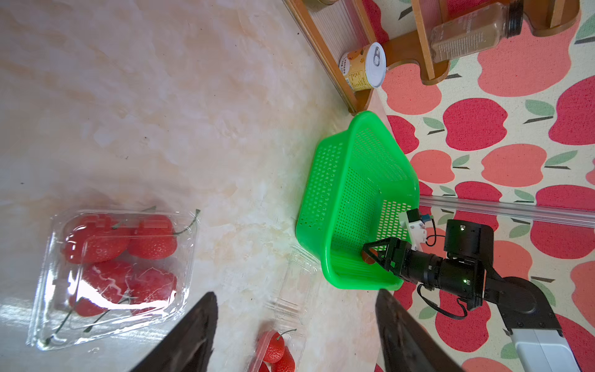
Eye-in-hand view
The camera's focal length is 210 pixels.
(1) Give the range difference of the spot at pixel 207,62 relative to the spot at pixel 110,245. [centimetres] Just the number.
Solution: 7.9
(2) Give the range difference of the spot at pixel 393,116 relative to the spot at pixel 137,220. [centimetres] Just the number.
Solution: 46.3
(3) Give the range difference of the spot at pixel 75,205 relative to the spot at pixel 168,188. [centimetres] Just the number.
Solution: -4.9
